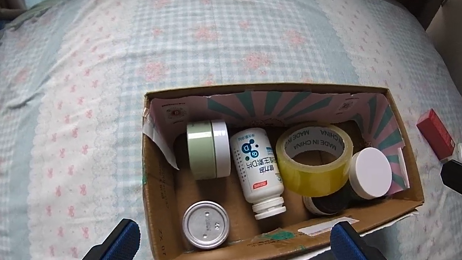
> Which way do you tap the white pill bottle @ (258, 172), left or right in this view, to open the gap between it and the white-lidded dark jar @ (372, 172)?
Left
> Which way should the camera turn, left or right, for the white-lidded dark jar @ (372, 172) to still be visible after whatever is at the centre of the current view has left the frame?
Right
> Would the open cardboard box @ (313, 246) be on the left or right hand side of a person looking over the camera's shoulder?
Right
